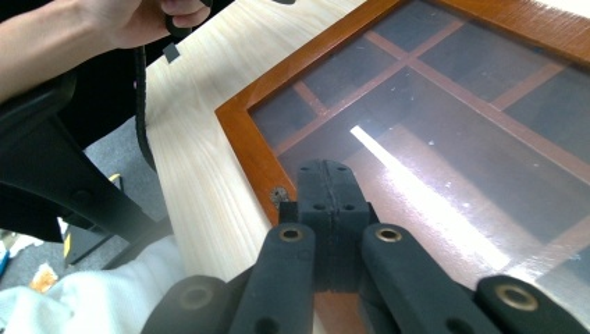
### Can you tell how far the spot at (274, 54) is from the camera? Give it in centimetres. Roughly is fine.
about 35 centimeters

### Estimate how far from the lens the spot at (244, 21) is. Give it in centimetres. Roughly is fine.
about 42 centimeters

### Roughly how far is the spot at (180, 242) from the spot at (244, 21) in the actual scene? Give it in centimetres. Roughly is fine.
about 31 centimeters

### Which of the spot at (180, 242) or the spot at (283, 21) is the shorter distance from the camera?
the spot at (180, 242)

### closest to cam between the spot at (363, 57) and the spot at (504, 54)?
the spot at (504, 54)

### What distance is there between the spot at (504, 54) and the spot at (274, 54)? Give it in centimetres. Roughly is fine.
about 22 centimeters

